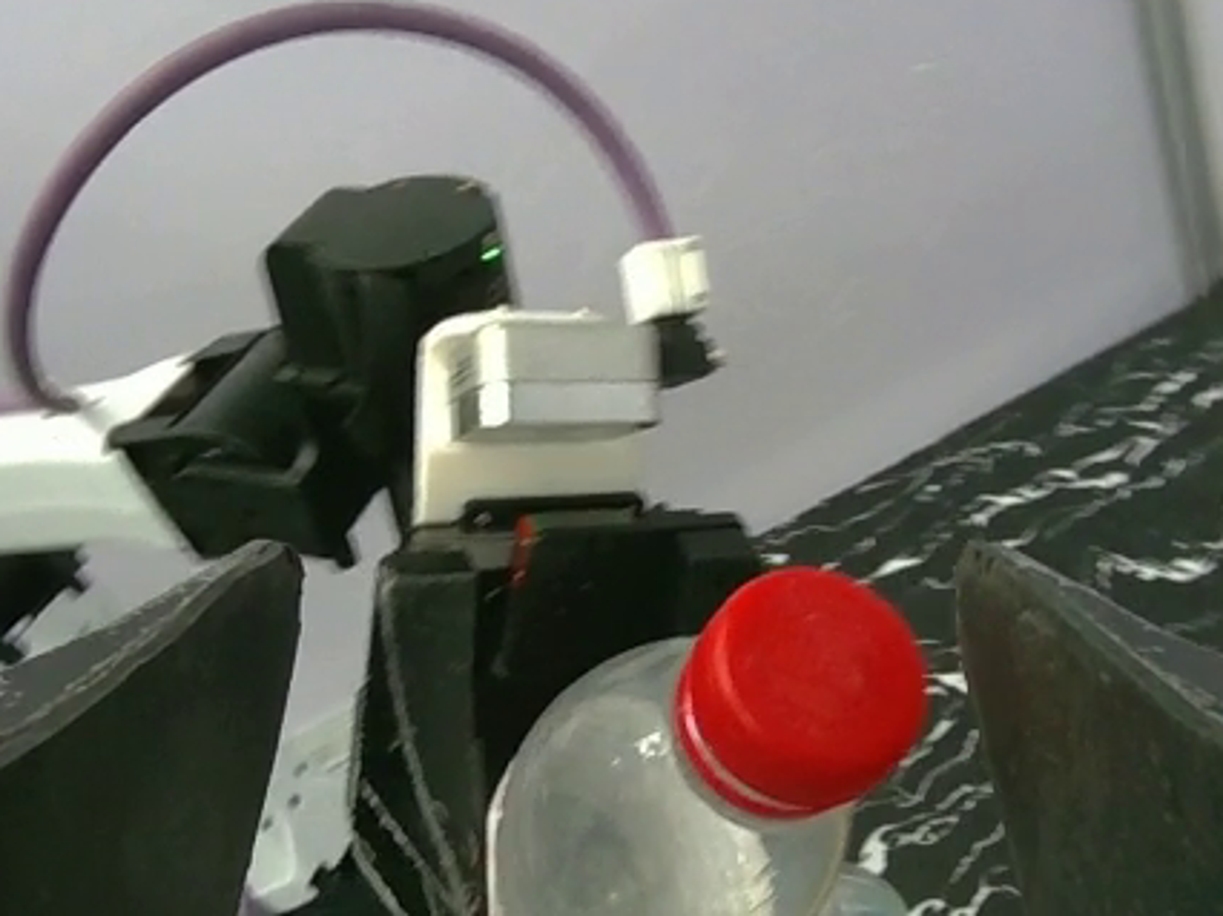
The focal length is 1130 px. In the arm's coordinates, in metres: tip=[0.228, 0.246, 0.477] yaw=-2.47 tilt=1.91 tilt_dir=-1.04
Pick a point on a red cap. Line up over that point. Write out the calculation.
Red cap: pixel (802, 681)
Where the gripper would land: (687, 683)
Error right in the image: about 0.016 m
Error up in the image: about -0.006 m
Image right, in the arm's axes = (cos(yaw), sin(yaw)) = (cos(-2.47), sin(-2.47)) = (-0.783, -0.622)
Image up, in the arm's axes = (-sin(yaw), cos(yaw)) = (0.622, -0.783)
Move = error right * image right + error up * image up = 0.016 * (-0.783, -0.622) + (-0.006) * (0.622, -0.783) = (-0.016, -0.005) m
Goal = tip + move = (0.228, 0.246) + (-0.016, -0.005) = (0.212, 0.241) m
Length of the move = sqrt((-0.016)^2 + (-0.005)^2) = 0.017 m
Lined up before the move (within 0.02 m)? 0.017 < 0.02, so yes
